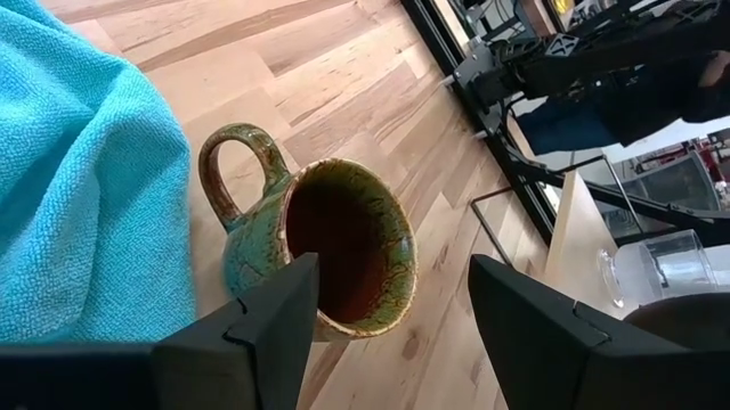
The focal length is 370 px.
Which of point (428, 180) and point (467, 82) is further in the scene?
point (467, 82)

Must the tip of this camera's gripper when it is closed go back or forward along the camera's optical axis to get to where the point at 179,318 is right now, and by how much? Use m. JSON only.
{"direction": "forward", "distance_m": 0.109}

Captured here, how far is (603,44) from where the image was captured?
465 millimetres

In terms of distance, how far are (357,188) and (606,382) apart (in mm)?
194

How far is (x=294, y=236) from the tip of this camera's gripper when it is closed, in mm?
170

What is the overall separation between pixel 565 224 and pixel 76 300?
0.383 m

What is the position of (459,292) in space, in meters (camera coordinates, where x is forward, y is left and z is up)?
(0.467, -0.116, -0.106)

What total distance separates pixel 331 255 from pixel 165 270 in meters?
0.109

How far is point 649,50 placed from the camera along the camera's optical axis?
1.397 ft

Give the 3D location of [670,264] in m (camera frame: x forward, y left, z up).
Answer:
(0.356, -0.295, -0.055)

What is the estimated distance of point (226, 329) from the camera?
63 millimetres

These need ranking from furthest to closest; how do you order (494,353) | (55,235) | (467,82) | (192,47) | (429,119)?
(467,82), (429,119), (192,47), (55,235), (494,353)

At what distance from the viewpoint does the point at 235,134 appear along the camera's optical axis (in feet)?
0.663

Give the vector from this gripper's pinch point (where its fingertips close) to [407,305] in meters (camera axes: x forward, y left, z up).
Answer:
(0.109, -0.014, -0.039)

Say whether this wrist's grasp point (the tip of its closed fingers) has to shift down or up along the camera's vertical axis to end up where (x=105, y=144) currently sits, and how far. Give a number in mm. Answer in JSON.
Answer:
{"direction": "up", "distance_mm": 54}

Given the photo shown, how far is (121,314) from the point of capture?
200 millimetres

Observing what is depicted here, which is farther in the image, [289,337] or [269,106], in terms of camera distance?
[269,106]

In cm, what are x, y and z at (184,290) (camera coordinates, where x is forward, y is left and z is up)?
(22.5, 11.2, -5.1)

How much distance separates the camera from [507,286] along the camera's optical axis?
0.082 m

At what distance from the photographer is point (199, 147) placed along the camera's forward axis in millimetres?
279

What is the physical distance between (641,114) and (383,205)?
0.451 meters

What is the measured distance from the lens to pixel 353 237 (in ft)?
0.867

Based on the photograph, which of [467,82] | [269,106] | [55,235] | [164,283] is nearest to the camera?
[55,235]

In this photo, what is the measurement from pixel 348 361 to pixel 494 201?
0.395 metres

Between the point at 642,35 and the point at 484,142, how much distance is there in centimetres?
26.5

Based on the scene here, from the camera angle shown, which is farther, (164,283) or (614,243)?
(614,243)

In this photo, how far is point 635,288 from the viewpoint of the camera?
0.373 meters
